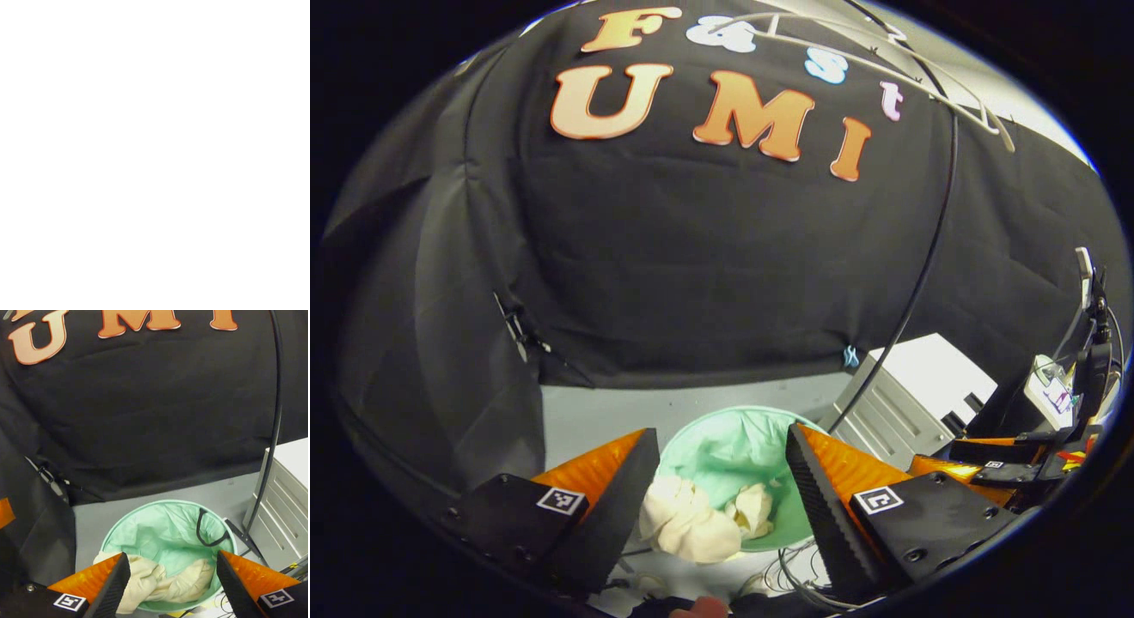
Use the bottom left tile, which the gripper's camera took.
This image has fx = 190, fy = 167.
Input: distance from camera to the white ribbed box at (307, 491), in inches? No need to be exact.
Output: It's roughly 16 in from the lens.
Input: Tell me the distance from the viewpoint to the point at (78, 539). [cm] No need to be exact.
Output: It's roughly 100 cm from the lens.
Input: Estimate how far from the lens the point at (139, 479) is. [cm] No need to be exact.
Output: The depth is 106 cm.
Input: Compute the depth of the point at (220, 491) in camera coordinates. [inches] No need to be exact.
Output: Maybe 40 in.
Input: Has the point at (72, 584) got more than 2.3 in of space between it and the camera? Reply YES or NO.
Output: YES
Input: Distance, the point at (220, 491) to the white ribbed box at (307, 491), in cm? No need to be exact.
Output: approx 62 cm
